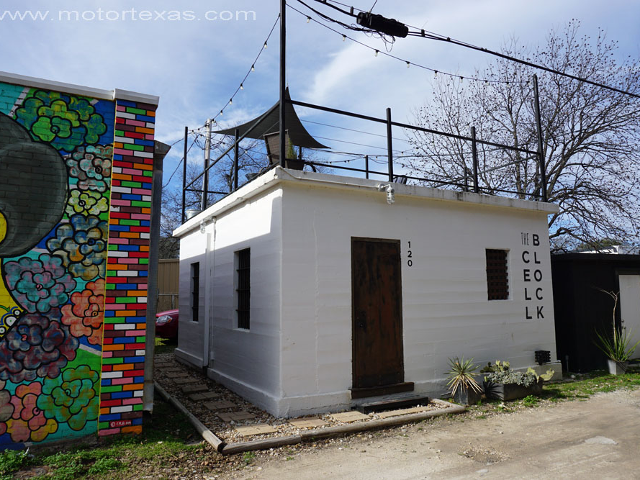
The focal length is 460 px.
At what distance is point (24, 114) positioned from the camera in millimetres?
5190

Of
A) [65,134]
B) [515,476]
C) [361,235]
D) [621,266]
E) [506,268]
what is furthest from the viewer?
[621,266]

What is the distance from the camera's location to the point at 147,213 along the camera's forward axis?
18.3 feet

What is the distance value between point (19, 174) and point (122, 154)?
107 centimetres

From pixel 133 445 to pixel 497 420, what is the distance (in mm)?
4577

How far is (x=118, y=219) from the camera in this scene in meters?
5.41

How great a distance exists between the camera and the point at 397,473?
4408mm

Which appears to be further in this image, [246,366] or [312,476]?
[246,366]

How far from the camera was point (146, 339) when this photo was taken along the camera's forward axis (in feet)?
19.1

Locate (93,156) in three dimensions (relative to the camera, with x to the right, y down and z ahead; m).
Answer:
(-2.64, -0.97, 5.42)

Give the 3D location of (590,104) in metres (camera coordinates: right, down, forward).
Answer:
(8.22, -4.11, 13.65)

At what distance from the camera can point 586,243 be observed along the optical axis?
13416 millimetres

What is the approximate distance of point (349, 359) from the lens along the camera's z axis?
260 inches

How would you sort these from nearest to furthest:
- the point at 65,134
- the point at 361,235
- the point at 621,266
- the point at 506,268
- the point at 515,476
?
the point at 515,476, the point at 65,134, the point at 361,235, the point at 506,268, the point at 621,266

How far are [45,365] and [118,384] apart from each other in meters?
0.76

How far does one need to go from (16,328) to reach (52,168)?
5.84ft

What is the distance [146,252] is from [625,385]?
8.36m

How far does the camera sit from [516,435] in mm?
5491

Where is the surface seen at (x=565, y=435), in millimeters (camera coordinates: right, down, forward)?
(2972, 2361, 5453)

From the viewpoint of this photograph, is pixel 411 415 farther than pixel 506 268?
No

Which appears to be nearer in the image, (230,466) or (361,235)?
(230,466)

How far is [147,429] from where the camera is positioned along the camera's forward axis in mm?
5531

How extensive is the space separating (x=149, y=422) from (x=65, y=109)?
12.8ft
